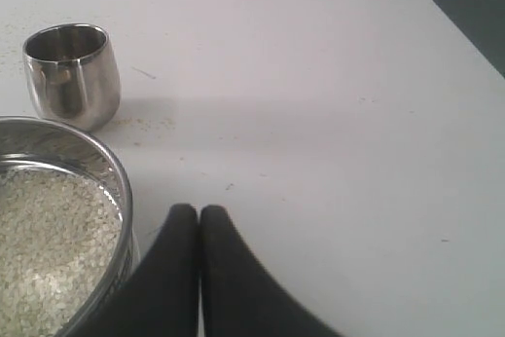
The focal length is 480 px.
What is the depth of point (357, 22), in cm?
54.9
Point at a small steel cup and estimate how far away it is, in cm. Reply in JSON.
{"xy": [73, 80], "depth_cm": 36.3}
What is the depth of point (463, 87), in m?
0.439
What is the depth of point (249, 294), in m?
0.077
